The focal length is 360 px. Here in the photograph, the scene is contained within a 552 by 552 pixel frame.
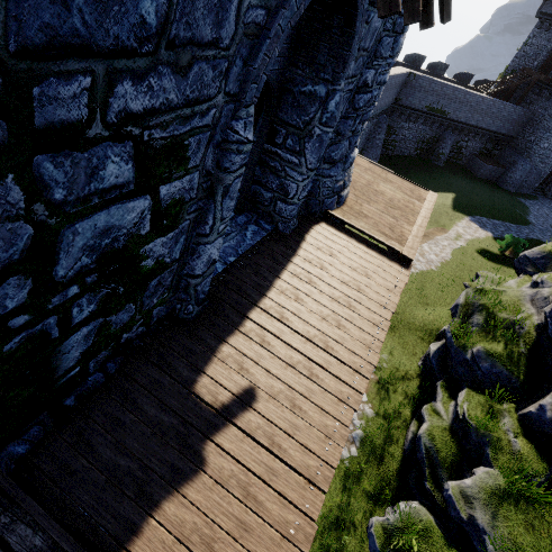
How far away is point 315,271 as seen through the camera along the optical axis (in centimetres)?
716

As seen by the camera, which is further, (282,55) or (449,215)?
(449,215)

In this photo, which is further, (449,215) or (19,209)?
(449,215)

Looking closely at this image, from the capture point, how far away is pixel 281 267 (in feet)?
22.7

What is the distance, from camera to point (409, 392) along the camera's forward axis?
1304cm

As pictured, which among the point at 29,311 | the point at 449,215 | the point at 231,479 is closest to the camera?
the point at 29,311

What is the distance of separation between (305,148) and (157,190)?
13.6 feet

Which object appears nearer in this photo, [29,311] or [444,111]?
[29,311]

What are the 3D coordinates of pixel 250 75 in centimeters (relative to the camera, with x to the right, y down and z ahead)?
(-26, -193, 347)

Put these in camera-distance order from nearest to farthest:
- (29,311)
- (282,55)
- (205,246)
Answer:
(29,311) → (205,246) → (282,55)

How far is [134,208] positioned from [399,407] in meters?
11.7

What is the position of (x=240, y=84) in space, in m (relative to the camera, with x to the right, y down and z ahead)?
(-0.36, -1.86, 3.50)

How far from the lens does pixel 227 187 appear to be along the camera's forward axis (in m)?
4.06

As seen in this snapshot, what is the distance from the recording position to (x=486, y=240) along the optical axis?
26.6m

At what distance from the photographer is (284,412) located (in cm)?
465

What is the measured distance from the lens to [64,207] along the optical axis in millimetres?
2376

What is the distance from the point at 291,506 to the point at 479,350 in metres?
9.62

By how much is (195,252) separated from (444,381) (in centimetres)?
1024

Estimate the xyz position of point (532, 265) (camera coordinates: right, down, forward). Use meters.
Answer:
(10.70, -0.42, 15.93)

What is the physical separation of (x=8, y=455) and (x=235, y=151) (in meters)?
3.72

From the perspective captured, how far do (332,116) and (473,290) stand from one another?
1059 centimetres

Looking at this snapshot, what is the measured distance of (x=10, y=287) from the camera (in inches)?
91.6

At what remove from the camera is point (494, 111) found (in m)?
36.8
